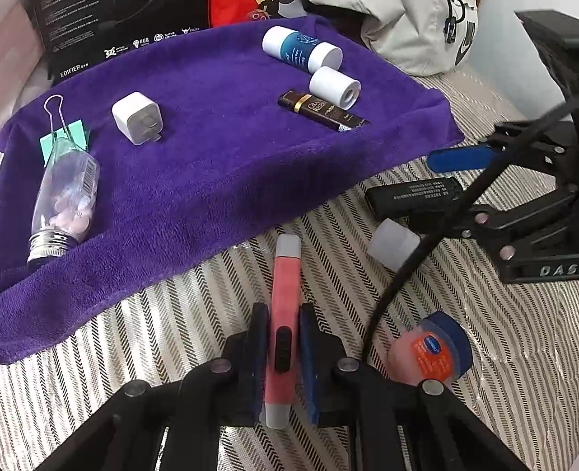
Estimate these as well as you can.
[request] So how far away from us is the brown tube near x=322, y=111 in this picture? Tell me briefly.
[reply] The brown tube near x=322, y=111 sits about 18.7 centimetres away.
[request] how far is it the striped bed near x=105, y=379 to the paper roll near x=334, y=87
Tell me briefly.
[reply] Best guess: 23.8 centimetres.
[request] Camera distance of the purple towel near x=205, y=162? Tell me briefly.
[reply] 16.4 centimetres, roughly.
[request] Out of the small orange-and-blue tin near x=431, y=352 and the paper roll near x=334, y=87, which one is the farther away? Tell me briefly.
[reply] I think the paper roll.
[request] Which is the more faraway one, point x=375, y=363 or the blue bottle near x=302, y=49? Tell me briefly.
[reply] The blue bottle near x=302, y=49 is the farther one.
